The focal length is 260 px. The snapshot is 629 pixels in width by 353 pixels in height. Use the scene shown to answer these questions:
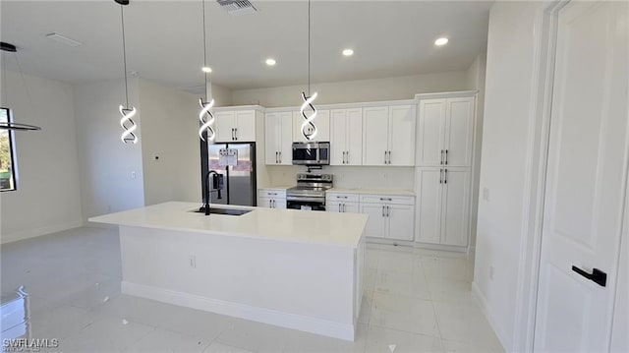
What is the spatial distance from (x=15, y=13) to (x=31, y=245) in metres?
3.66

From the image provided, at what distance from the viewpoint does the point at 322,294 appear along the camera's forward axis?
6.91ft

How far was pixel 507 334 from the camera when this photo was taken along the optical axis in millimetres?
1922

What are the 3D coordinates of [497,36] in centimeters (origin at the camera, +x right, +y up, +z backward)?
(165, 126, -230)

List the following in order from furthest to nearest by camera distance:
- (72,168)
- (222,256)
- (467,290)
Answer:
1. (72,168)
2. (467,290)
3. (222,256)

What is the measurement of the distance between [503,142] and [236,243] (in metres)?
2.45

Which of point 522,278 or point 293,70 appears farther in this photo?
point 293,70

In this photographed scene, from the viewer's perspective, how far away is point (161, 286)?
2.62 meters

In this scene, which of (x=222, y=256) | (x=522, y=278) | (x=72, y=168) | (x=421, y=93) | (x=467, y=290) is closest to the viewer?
(x=522, y=278)

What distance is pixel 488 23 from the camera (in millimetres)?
2639

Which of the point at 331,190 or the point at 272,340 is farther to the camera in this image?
the point at 331,190

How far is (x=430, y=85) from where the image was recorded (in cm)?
445

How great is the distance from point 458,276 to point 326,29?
3.34 metres

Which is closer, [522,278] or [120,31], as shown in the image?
[522,278]

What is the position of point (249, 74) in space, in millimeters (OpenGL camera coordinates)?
(-1142, 1786, -4469)

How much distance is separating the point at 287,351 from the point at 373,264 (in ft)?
6.24

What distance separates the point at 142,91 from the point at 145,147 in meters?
1.04

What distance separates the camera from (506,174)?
2049mm

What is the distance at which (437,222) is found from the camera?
3979mm

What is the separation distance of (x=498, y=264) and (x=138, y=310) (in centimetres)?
333

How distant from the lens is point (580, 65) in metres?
1.37

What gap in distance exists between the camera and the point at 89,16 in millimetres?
2639

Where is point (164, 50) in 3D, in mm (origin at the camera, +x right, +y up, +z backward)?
(-2057, 1727, -3510)
